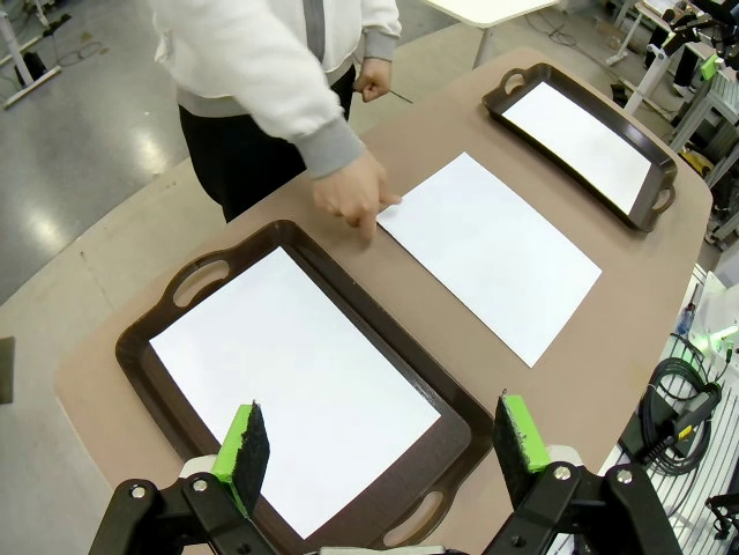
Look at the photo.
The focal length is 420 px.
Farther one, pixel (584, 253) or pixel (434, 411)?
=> Pixel (584, 253).
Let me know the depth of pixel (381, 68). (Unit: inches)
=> Approx. 28.9 inches.
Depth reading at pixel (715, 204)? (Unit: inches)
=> Approx. 68.9 inches.
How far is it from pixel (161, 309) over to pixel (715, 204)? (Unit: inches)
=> Approx. 102.7 inches.
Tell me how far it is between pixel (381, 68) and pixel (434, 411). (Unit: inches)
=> Approx. 24.5 inches.
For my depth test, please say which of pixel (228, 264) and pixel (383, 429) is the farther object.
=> Pixel (228, 264).
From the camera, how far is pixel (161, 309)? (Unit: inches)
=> Approx. 18.7 inches.
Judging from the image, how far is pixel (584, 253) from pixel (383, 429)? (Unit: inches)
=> Approx. 16.2 inches.
